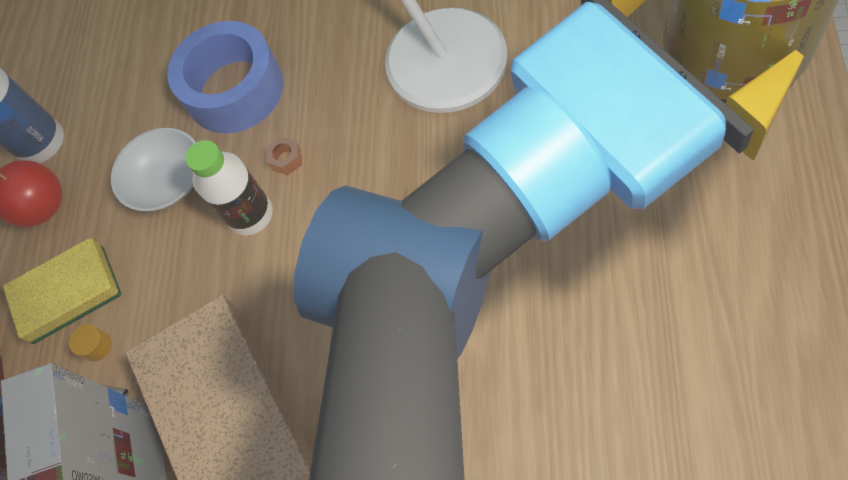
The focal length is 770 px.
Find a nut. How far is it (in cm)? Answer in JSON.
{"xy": [278, 150], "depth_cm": 79.4}
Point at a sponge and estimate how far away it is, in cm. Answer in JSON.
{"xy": [61, 291], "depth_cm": 74.6}
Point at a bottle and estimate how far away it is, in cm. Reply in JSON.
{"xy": [229, 188], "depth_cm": 69.3}
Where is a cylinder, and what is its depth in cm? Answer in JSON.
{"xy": [90, 342], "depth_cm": 72.1}
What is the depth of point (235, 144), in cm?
81.5
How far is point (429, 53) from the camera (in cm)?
80.3
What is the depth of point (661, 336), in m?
0.67
